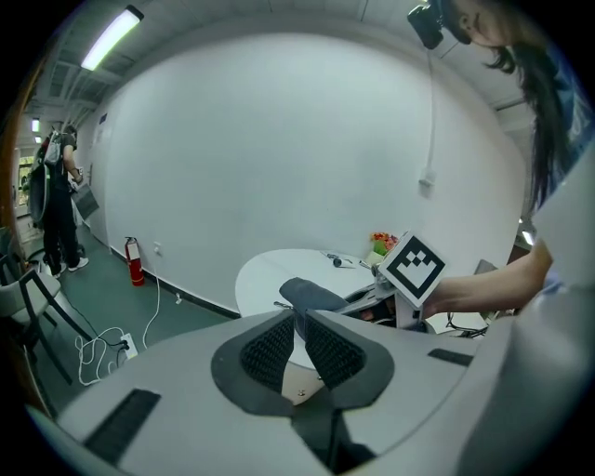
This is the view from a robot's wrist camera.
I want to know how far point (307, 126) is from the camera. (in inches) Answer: About 24.2 inches.
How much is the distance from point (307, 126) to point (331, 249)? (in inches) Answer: About 26.8 inches.
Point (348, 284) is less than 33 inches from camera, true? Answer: Yes.
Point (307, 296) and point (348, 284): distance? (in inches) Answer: About 12.0 inches.
